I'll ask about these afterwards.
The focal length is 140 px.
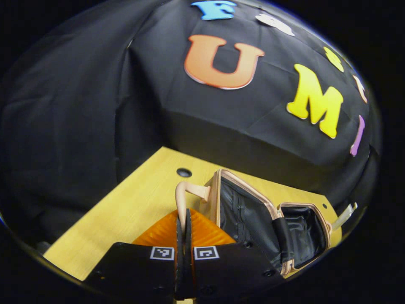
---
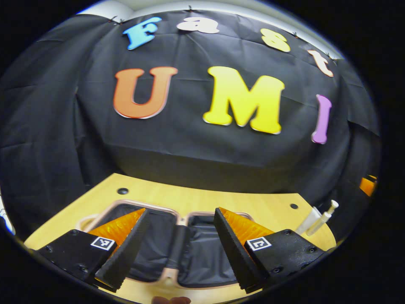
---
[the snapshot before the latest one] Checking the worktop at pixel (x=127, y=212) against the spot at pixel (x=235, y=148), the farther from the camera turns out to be the spot at pixel (x=235, y=148).
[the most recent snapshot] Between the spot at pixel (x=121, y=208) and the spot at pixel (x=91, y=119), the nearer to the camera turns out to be the spot at pixel (x=121, y=208).
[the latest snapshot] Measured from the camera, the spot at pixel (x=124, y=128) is 502 mm away.
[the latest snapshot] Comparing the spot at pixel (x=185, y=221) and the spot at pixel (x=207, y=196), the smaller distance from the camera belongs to the spot at pixel (x=185, y=221).
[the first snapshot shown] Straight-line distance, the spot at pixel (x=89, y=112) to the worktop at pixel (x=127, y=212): 350 mm.
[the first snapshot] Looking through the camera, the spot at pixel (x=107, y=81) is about 291 mm away.
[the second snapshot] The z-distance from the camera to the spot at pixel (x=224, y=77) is 449 mm.
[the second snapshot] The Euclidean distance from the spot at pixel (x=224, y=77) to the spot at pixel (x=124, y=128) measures 487 mm.
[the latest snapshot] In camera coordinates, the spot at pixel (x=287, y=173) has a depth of 547 mm.
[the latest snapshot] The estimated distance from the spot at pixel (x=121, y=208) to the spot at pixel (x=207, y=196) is 335 mm.
